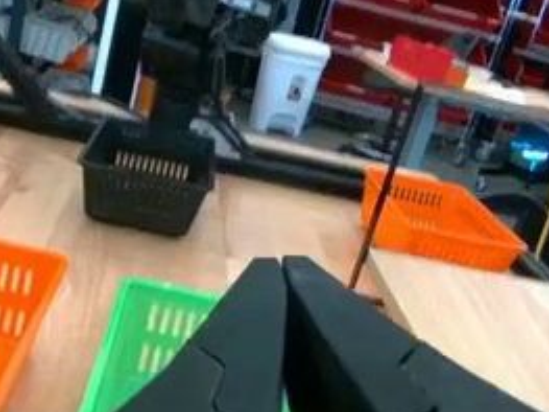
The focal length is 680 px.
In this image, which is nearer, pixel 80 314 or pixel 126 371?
pixel 126 371

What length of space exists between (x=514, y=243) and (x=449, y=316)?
0.523ft

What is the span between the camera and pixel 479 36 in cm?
409.4

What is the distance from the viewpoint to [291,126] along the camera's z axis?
3991mm

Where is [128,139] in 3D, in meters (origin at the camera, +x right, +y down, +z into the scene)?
(-0.146, -0.067, 0.661)

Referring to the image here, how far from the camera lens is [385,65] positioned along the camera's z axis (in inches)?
100.15

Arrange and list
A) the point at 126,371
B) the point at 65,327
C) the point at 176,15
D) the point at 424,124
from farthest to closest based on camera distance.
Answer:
the point at 424,124
the point at 176,15
the point at 65,327
the point at 126,371

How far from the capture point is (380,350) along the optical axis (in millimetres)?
74

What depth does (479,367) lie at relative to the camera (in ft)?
1.370

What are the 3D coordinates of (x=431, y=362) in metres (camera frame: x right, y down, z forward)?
(0.016, 0.016, 0.072)

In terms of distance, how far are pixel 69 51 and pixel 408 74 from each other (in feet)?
4.527

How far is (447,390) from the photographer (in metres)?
0.066

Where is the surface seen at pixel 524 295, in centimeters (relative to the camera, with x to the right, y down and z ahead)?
(18.4, 6.6, 52.4)

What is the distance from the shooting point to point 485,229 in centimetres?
64.1

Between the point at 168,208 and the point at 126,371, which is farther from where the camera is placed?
the point at 168,208

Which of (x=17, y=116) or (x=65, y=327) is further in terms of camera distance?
(x=17, y=116)

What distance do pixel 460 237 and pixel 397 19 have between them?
12.137 ft

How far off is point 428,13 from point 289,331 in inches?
166.11

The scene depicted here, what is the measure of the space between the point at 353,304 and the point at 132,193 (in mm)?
459

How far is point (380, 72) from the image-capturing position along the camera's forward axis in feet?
8.341

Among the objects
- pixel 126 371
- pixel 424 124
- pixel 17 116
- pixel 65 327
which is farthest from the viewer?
pixel 424 124

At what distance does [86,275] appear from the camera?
1.514 ft

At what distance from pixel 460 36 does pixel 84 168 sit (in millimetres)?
3925
